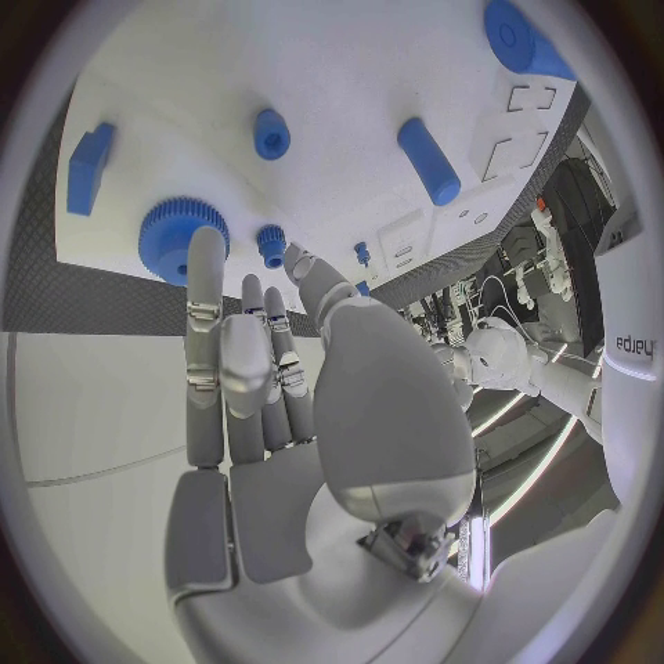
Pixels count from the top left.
the blue gear at x=172, y=237 range from camera:
7.9 cm.
Euclidean the point at x=363, y=192–the point at x=235, y=237:
9.5 cm.
the point at x=163, y=358 camera range:
89.1 cm.
